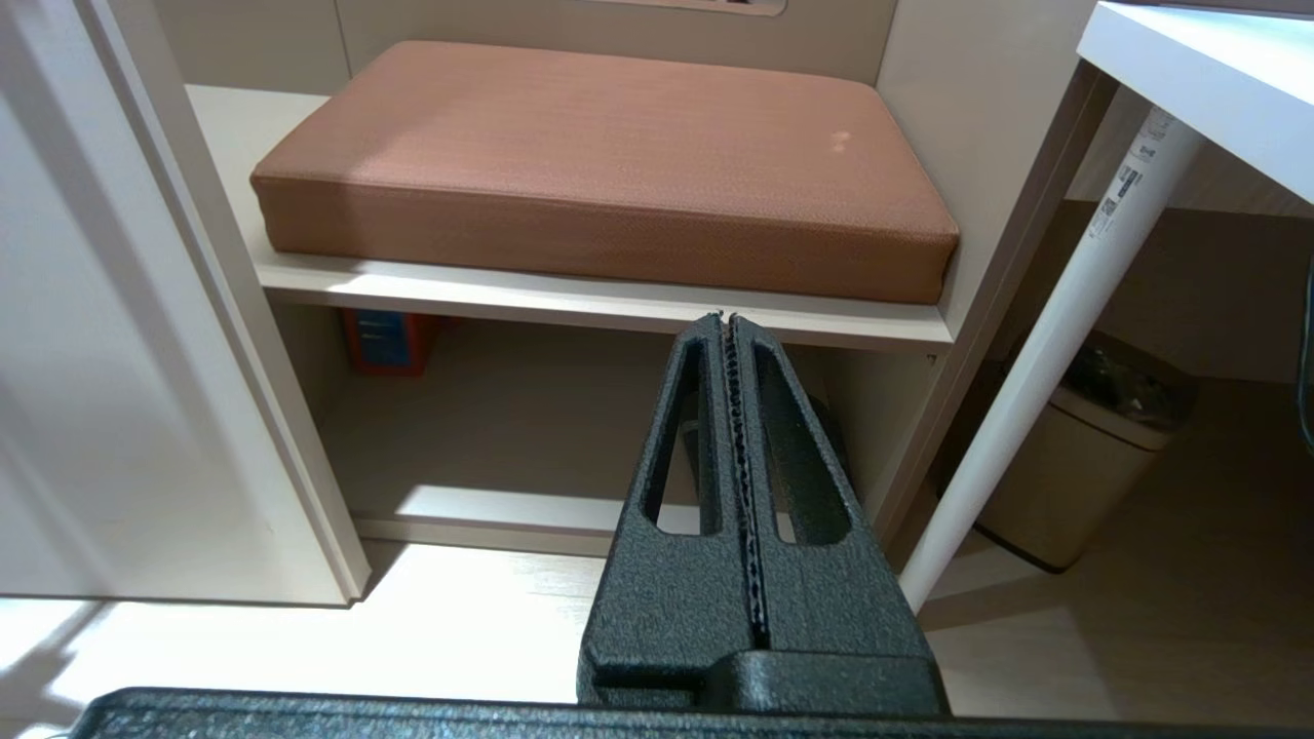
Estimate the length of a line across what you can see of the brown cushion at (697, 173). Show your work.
Physical size ≈ 67.4 cm
Endpoints: (283, 140), (936, 193)
Size in pixels = sqrt((936 - 283)^2 + (193 - 140)^2) = 655 px
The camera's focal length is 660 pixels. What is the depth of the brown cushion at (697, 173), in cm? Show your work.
Distance = focal length * physical size / size in pixels = 660 * 67.4 / 655 = 67.9 cm
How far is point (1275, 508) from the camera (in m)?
1.063
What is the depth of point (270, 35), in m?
0.955
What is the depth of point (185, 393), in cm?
60.3
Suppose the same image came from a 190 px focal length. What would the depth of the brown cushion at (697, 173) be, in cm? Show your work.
Distance = focal length * physical size / size in pixels = 190 * 67.4 / 655 = 19.6 cm
